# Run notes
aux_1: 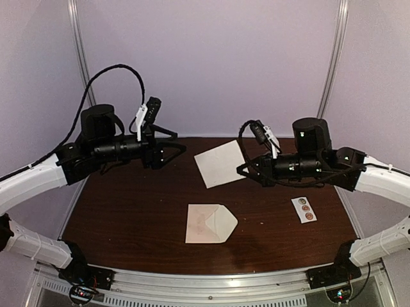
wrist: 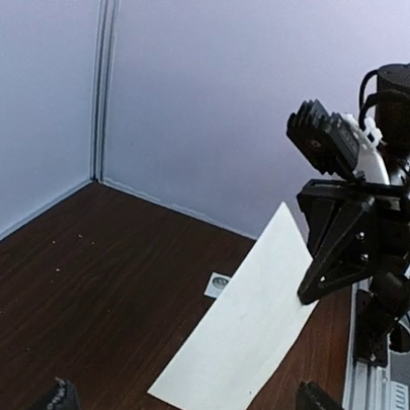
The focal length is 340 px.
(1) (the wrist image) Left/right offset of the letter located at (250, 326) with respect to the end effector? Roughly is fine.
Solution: Right 4 cm
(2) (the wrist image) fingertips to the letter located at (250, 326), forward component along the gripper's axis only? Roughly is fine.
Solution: 9 cm
